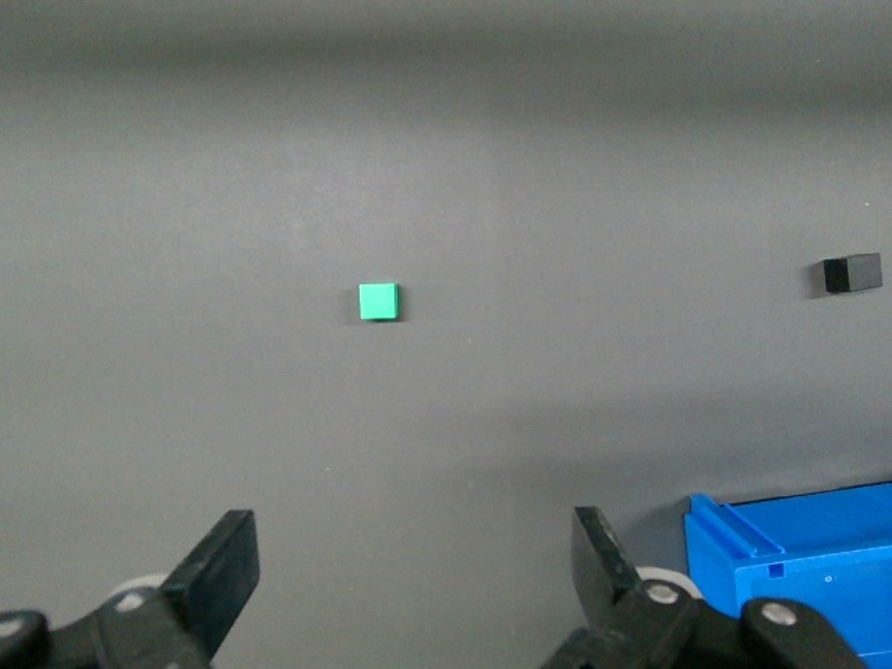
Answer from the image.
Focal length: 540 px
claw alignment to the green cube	Left by 6.2 centimetres; up by 7.0 centimetres
